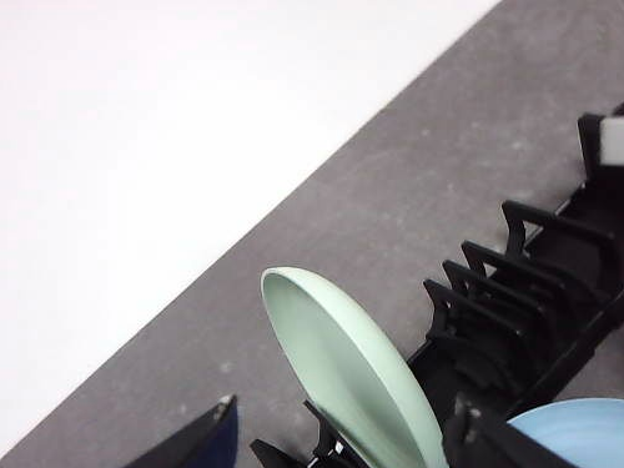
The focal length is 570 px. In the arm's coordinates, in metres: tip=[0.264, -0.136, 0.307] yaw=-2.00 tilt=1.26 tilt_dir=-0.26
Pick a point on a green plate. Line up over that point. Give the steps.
Green plate: pixel (355, 375)
Going straight down, the gripper lands: below the picture
Error right in the picture: about -0.100 m
Error up in the picture: about 0.217 m
Picture right, in the arm's axes = (cos(yaw), sin(yaw)) = (cos(-2.00), sin(-2.00)) = (-0.416, -0.909)
Picture up, in the arm's axes = (-sin(yaw), cos(yaw)) = (0.909, -0.416)
Move = error right * picture right + error up * picture up = -0.100 * (-0.416, -0.909) + 0.217 * (0.909, -0.416) = (0.239, 0.001) m
Goal = tip + move = (0.264, -0.136) + (0.239, 0.001) = (0.503, -0.135) m
Length of the move = sqrt(0.239^2 + 0.001^2) = 0.239 m
Lined up before moving (within 0.02 m)? 0.239 >= 0.02, so no
